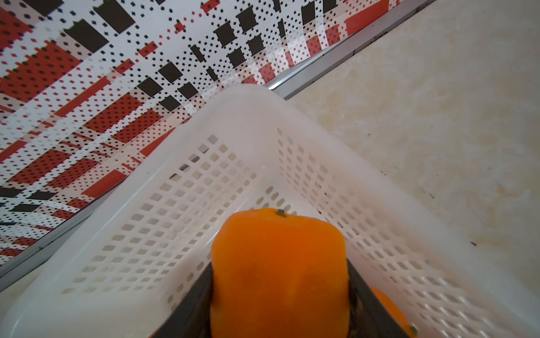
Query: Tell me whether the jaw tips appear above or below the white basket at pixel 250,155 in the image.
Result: below
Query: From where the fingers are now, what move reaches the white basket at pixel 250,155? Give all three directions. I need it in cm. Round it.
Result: 2cm left; 1cm up; 12cm forward
